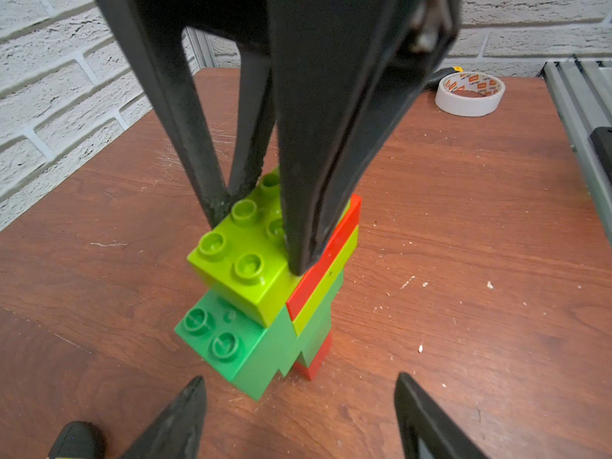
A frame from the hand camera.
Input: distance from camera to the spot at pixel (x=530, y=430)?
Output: approx. 6.7 inches
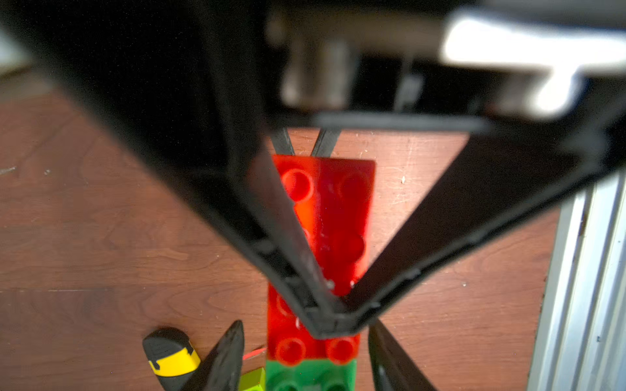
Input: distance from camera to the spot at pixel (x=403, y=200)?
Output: approx. 8.2 inches
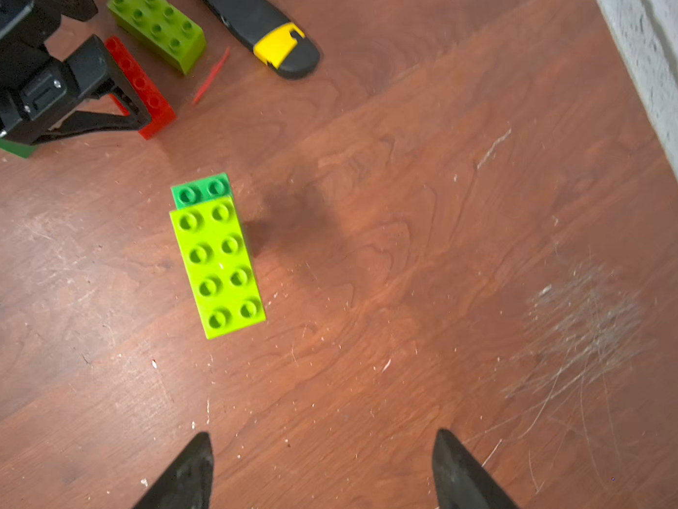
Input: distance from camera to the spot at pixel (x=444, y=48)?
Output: approx. 12.7 inches
